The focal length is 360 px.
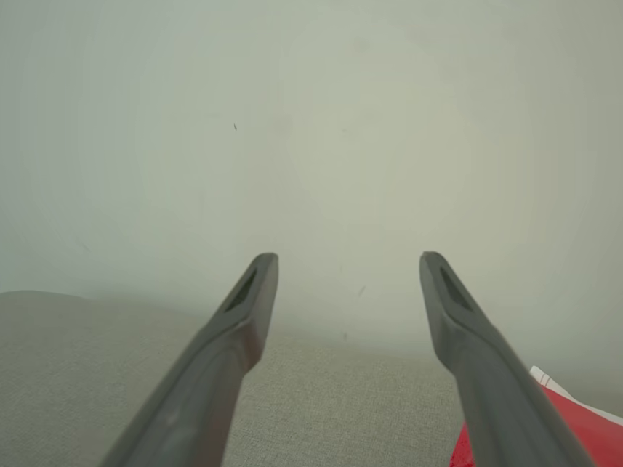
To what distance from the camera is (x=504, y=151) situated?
15.21 inches

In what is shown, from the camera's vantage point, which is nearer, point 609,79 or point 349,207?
point 609,79

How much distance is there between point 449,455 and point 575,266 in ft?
0.888

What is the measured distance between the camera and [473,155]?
40.2cm

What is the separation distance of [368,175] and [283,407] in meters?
0.295

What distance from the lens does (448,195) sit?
0.428m

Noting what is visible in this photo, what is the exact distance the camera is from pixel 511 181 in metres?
0.391

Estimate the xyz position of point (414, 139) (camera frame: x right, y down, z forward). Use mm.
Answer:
(125, -116, 427)

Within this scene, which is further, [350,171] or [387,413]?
[350,171]

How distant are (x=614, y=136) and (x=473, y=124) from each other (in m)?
0.146

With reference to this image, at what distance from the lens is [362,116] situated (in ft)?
1.452

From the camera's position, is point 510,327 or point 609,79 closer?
point 609,79

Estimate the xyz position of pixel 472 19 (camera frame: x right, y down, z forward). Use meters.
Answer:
(0.172, -0.230, 0.366)

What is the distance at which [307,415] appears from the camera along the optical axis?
13.42 inches

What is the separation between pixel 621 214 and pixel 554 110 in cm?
13.9

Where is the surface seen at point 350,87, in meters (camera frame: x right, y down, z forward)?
(0.048, -0.178, 0.435)

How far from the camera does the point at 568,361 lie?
419 mm

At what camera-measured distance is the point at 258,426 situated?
33.3 cm

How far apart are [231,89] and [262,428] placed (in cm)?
40.6

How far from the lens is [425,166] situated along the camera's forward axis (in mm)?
430

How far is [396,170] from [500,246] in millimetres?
163
